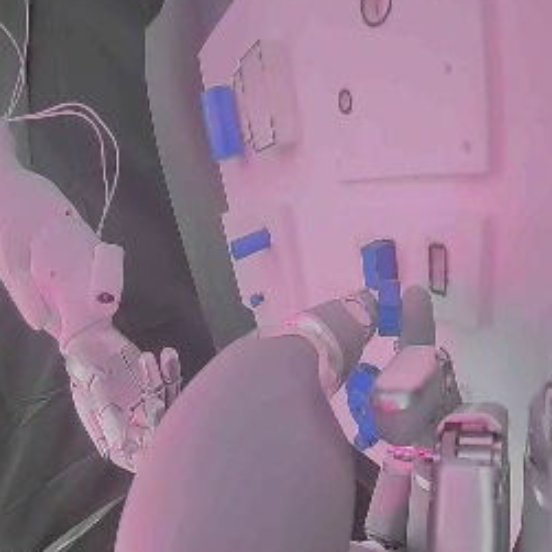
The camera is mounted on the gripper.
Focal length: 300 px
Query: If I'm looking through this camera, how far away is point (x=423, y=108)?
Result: 13.7 centimeters
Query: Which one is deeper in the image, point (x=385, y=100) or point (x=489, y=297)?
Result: point (x=385, y=100)
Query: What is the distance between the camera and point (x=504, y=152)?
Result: 10.9 centimeters
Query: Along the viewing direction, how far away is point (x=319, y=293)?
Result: 26.4 centimeters
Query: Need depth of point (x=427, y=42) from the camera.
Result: 12.5 centimeters
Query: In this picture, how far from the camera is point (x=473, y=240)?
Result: 12.9 centimeters
